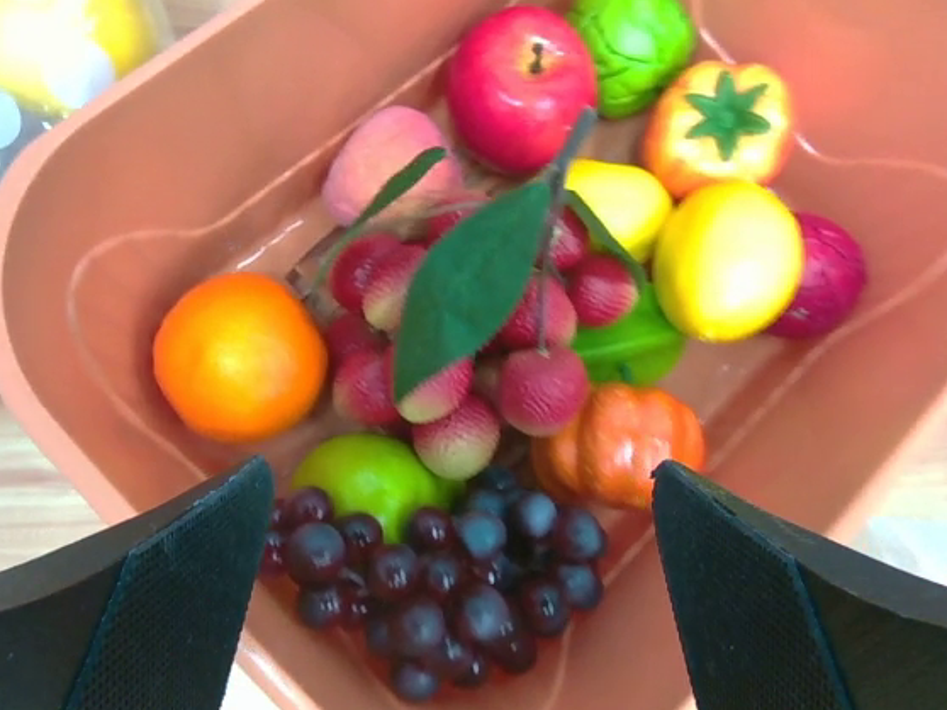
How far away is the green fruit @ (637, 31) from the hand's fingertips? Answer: About 29.2 centimeters from the green fruit @ (637, 31).
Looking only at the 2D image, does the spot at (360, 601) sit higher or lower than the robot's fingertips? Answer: The spot at (360, 601) is lower in the 2D image.
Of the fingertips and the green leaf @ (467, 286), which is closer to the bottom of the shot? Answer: The fingertips are closer to the bottom edge than the green leaf @ (467, 286).
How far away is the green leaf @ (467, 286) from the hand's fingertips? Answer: About 9.5 centimeters from the green leaf @ (467, 286).
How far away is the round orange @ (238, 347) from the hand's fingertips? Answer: About 15.5 centimeters from the round orange @ (238, 347).
